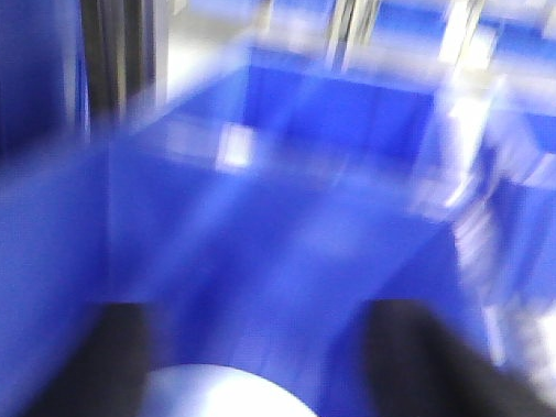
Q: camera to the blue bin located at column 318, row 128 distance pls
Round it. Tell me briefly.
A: Close to 93 cm.
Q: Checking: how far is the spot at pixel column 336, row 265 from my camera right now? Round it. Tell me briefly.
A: Roughly 51 cm from the viewpoint.
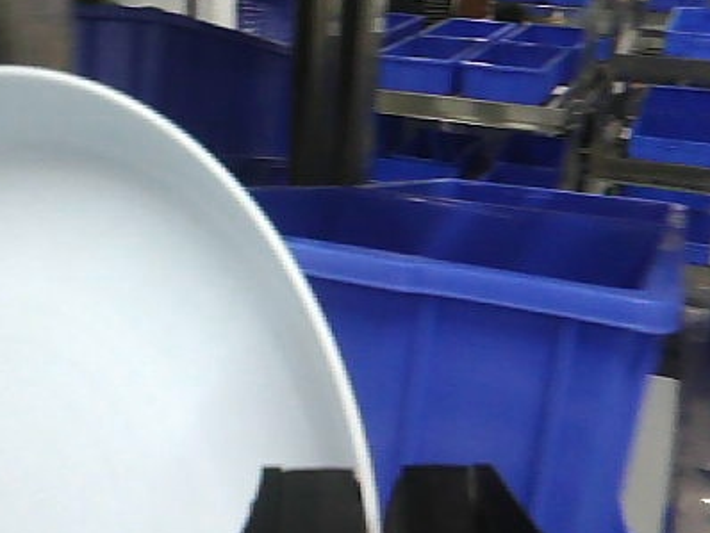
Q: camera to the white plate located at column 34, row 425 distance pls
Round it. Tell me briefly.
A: Close to 17 cm.
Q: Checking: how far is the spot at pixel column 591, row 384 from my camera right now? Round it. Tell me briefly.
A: Roughly 43 cm from the viewpoint.
